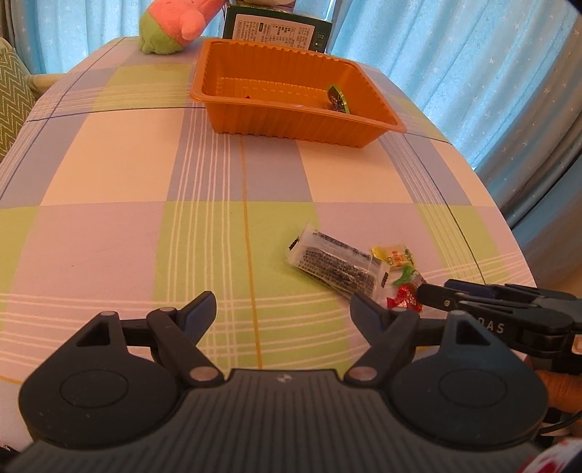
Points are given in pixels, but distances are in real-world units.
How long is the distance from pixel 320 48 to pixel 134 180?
43.7 centimetres

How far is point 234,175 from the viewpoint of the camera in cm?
27.6

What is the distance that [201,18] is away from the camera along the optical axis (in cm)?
38.7

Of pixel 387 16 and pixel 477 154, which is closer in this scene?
pixel 387 16

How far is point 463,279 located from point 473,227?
0.377ft

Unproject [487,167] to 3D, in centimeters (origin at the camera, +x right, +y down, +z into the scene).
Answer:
(92.3, -28.7, 96.9)

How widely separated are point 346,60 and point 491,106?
730mm

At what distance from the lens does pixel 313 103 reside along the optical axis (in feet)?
1.336

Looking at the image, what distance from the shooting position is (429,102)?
799 millimetres

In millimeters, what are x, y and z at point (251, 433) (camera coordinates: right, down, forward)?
(-7, 39, 41)

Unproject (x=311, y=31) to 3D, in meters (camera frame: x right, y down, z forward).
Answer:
(0.049, -0.380, 0.417)

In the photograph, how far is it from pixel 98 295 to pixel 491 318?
10.78 inches

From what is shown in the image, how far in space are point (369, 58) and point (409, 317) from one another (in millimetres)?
894

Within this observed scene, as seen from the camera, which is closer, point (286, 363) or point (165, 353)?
point (165, 353)

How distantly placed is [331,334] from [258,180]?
0.168 metres

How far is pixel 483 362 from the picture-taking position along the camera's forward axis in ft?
0.176

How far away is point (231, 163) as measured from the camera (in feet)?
0.935

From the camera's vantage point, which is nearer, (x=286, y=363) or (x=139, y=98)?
(x=286, y=363)

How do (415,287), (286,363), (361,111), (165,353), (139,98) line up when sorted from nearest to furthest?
(165,353) < (286,363) < (415,287) < (139,98) < (361,111)

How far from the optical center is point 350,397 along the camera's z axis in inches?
2.02

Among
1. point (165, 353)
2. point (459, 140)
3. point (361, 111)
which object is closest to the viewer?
point (165, 353)

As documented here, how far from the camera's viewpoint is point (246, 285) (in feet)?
0.686

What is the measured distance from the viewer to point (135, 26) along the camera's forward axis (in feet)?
2.000
